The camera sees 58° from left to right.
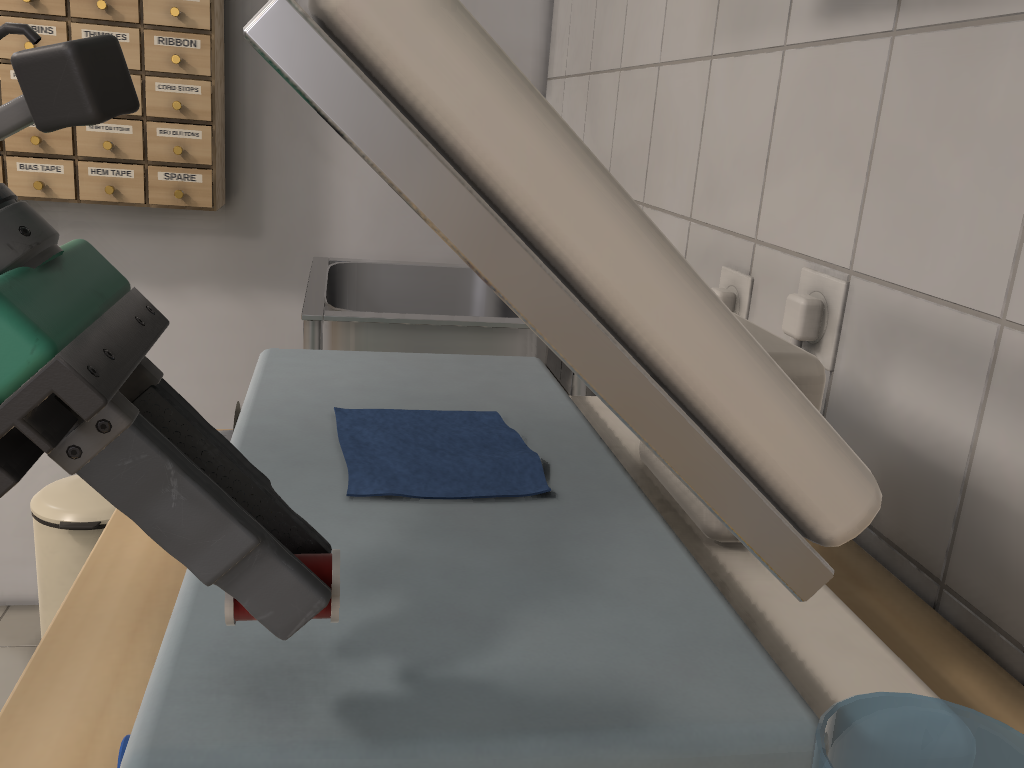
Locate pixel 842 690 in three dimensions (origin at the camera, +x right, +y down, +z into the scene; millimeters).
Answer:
(163, 151, 452)

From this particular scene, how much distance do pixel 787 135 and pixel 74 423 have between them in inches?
32.11

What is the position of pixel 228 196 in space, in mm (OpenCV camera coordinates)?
(-623, -412, 2018)

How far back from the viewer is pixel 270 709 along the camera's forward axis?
356mm

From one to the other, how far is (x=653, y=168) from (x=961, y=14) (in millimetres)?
676

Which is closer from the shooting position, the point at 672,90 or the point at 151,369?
the point at 151,369

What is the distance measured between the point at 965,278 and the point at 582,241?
482 mm

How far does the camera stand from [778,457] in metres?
0.330

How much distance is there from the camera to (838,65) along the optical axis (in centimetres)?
84.6

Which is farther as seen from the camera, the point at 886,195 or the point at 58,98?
the point at 886,195

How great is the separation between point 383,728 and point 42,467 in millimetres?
2046

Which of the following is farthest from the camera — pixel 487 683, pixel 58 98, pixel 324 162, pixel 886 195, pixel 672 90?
pixel 324 162

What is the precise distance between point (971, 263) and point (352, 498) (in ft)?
1.530

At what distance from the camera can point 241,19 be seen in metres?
1.922

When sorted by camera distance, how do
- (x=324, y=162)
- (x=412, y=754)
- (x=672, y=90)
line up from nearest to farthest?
(x=412, y=754)
(x=672, y=90)
(x=324, y=162)

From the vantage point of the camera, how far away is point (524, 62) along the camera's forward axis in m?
2.045

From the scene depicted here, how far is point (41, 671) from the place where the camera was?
53.0 cm

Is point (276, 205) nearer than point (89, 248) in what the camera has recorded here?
No

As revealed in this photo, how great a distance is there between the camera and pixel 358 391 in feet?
2.508

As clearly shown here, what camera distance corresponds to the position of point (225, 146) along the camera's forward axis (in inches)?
78.24

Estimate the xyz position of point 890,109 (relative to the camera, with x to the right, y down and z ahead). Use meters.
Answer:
(0.315, -0.228, 0.763)

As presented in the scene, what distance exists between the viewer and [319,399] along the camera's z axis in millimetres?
735

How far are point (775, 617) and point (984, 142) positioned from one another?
0.380m
